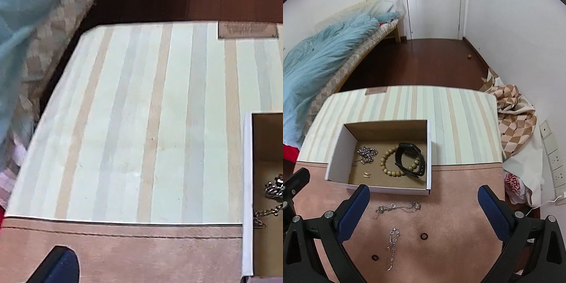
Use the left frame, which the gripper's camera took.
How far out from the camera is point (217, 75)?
35.4 centimetres

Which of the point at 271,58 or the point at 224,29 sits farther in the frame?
the point at 224,29

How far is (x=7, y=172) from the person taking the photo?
435 millimetres

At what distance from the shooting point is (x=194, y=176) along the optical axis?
0.969 ft

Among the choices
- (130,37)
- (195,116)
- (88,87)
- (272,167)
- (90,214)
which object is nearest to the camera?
(272,167)

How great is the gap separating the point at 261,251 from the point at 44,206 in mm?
208

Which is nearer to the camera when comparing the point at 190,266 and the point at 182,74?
the point at 190,266

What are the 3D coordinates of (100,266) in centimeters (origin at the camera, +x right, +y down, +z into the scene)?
(-3.9, 10.6, 27.2)

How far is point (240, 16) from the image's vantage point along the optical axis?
1078 mm

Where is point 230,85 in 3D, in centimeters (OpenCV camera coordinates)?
(9.4, -6.1, 34.3)

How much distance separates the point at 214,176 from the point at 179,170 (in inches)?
1.33

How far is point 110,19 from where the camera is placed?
3.989 ft

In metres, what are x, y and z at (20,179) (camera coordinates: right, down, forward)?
(-0.133, 0.040, 0.342)

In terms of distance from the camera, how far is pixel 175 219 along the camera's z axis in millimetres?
278

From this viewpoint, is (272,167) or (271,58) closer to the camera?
(272,167)

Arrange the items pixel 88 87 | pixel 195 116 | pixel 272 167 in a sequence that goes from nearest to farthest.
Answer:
1. pixel 272 167
2. pixel 195 116
3. pixel 88 87

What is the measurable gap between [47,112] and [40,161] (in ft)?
0.21

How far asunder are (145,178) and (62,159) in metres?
0.10

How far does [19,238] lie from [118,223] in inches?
4.13

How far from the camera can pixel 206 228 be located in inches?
10.49

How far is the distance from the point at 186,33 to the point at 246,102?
0.446ft

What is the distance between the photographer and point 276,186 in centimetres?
26.3

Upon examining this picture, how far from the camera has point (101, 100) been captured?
1.227 ft
